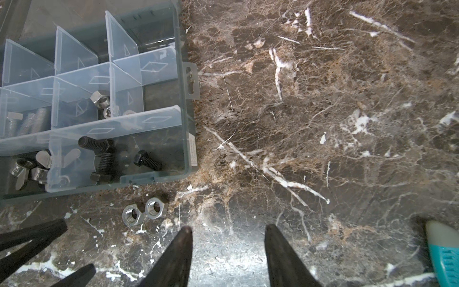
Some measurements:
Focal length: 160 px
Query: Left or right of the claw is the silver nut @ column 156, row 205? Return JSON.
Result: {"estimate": "left"}
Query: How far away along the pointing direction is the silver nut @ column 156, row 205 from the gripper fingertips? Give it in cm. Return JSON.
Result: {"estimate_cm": 9.1}
